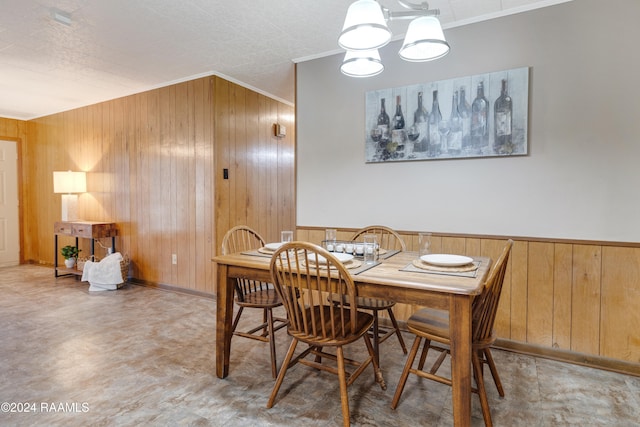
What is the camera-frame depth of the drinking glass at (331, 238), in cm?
216.6
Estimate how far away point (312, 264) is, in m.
1.75
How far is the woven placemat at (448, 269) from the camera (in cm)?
170.8
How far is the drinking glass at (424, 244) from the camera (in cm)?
193.5
